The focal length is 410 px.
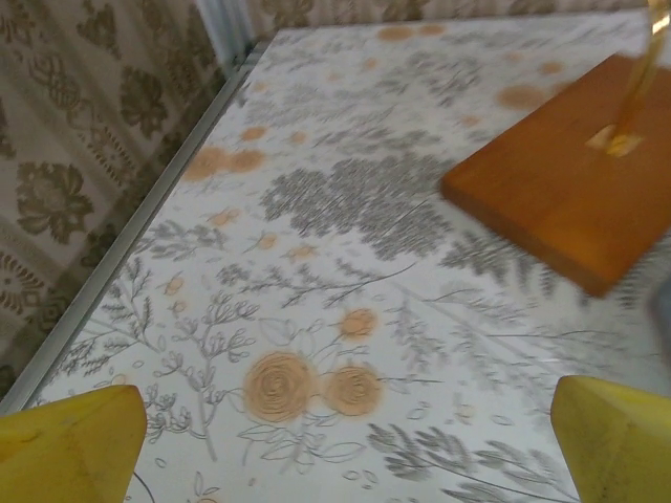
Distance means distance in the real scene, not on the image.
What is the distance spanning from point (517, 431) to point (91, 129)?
0.393 m

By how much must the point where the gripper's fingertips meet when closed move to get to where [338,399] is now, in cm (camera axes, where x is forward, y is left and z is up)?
(11.9, 0.2, -4.3)

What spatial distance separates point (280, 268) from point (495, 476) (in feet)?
0.551

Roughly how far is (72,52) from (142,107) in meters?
0.082

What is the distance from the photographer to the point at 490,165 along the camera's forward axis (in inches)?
10.95

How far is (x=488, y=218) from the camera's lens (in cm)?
26.2

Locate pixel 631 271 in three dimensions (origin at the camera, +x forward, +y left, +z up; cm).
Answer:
(23.2, -16.8, -1.1)

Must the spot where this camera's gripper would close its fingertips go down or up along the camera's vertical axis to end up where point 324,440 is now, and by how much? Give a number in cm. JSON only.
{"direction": "down", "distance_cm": 5.9}

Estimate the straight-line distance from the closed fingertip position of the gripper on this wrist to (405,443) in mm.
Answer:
120

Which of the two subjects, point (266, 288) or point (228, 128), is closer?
point (266, 288)

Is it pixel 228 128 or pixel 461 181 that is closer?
pixel 461 181

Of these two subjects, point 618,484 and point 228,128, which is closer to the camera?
point 618,484

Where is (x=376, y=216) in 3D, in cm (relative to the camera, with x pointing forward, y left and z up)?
(28.9, -2.7, 2.5)

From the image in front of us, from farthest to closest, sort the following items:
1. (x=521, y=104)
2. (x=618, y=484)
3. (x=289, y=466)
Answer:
(x=521, y=104) > (x=289, y=466) > (x=618, y=484)

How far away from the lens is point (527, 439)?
0.615 ft

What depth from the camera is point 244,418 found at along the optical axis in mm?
214

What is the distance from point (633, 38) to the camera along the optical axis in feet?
1.240

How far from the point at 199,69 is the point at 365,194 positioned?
0.325 m

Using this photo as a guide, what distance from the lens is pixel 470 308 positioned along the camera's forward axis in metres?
0.233

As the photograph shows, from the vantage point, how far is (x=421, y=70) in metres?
0.400

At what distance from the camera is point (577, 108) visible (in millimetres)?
300

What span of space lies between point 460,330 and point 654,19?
7.82 inches

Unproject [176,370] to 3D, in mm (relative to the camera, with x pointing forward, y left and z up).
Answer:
(237, 95, -69)

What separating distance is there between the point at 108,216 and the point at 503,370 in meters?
0.357

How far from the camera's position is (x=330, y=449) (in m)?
0.198

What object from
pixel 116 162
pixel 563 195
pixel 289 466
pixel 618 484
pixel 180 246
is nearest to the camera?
pixel 618 484

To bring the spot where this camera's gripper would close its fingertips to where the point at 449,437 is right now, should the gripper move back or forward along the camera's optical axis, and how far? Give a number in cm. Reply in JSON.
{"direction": "forward", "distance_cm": 9.9}
